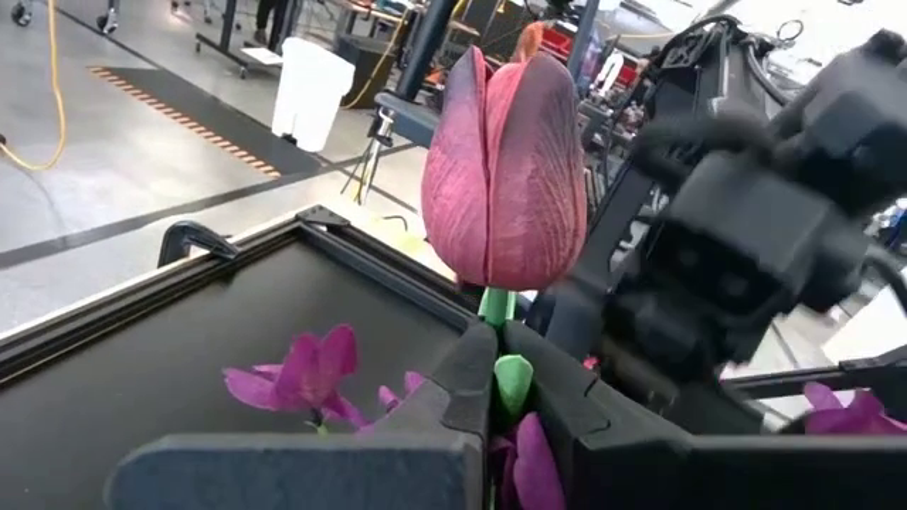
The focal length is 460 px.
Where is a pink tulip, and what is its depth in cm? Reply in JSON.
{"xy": [503, 156], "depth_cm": 8.7}
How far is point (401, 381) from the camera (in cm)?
49.4
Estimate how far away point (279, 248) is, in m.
0.60
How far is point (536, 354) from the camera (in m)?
0.08
